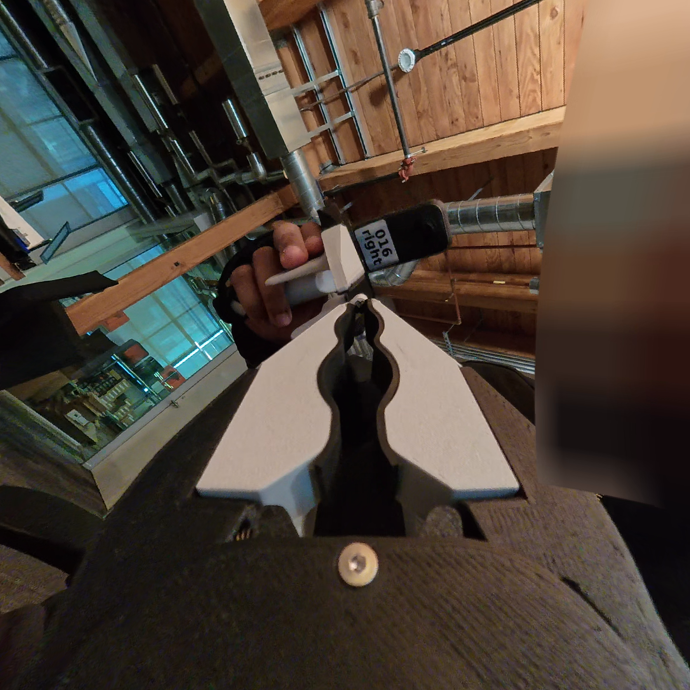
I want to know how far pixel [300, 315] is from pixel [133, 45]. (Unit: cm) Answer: 503.6 centimetres
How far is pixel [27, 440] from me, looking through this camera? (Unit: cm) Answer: 272.6 centimetres
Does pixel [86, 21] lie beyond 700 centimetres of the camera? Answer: No
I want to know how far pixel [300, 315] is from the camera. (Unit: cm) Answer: 28.6 centimetres
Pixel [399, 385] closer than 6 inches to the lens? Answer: Yes
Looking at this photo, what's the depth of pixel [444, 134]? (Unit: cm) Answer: 251.3 centimetres
